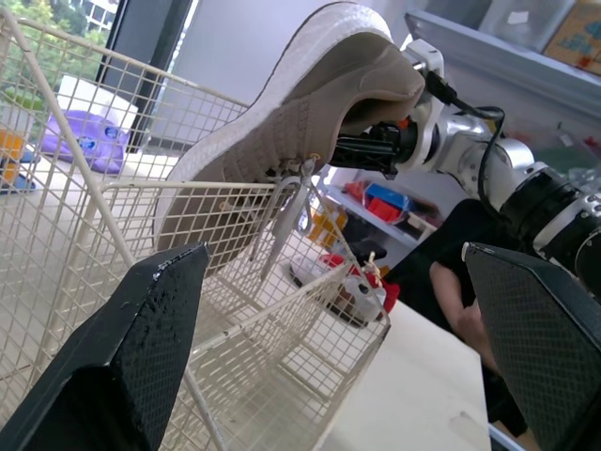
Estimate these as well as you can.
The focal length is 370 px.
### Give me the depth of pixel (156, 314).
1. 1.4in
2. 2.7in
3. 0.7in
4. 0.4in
2

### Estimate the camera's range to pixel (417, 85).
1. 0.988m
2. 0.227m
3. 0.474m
2

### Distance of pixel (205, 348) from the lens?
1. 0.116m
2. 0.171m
2

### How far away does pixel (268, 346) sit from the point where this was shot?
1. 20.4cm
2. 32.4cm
2

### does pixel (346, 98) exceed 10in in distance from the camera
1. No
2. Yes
1

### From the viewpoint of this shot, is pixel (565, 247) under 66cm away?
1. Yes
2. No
1

